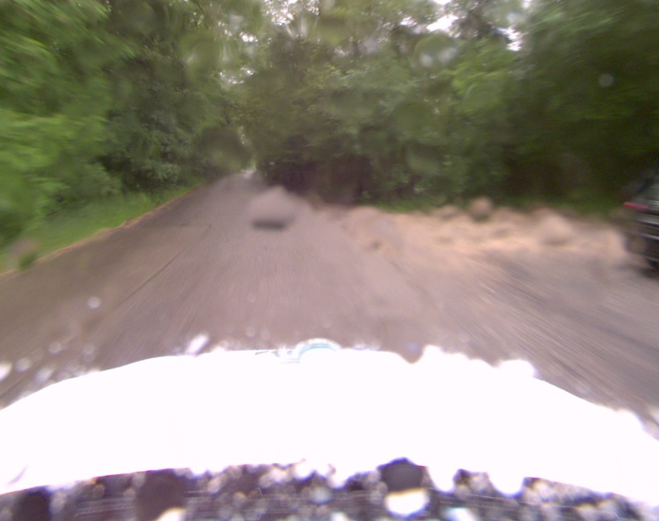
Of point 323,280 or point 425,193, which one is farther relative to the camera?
point 425,193

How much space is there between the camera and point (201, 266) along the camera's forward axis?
7584 mm

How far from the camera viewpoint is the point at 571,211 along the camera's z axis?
599 inches

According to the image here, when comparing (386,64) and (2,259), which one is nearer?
(2,259)

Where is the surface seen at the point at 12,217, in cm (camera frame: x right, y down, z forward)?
(-530, -68, 782)

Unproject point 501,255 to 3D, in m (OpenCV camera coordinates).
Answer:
(2.86, -0.13, 8.74)

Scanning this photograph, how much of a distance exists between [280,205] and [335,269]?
1087 cm

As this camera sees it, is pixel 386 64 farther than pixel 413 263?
Yes

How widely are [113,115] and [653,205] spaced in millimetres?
16254

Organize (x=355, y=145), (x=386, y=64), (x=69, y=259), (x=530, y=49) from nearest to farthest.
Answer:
(x=69, y=259) → (x=530, y=49) → (x=355, y=145) → (x=386, y=64)

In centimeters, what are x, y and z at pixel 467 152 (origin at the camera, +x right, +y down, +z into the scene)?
(522, -409, 1887)

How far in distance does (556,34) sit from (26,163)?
40.3 ft

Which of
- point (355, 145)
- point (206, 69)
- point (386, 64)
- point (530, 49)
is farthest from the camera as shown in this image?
point (206, 69)

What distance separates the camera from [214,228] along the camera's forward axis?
1167cm

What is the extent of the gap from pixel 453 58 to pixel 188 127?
12042 mm

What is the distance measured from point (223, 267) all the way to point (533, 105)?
487 inches

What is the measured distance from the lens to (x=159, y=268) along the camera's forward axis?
7.48 meters

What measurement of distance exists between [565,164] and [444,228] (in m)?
9.64

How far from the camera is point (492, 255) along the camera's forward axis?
29.2 ft

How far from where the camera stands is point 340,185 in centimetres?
2698

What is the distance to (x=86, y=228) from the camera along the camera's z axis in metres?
10.7

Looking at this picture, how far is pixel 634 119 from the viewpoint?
16597mm

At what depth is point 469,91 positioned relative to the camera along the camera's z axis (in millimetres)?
15779
